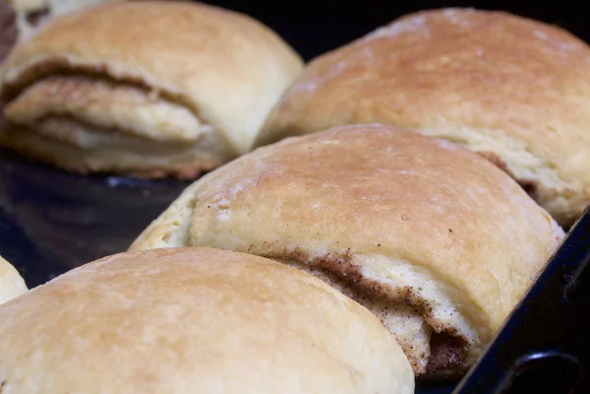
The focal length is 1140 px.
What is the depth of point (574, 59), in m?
0.34
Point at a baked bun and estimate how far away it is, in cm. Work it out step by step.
Pixel: (379, 231)
Opposite edges: (193, 184), (538, 270)
Span in the image = √((538 − 193)² + (270 − 184)²) = 356 px
Actual span ≈ 8.0 cm
Depth = focal length × actual span ÷ span in the image = 1140 × 8.0 ÷ 356 = 25.6 cm
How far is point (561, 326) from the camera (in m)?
0.22
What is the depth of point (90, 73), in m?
0.37
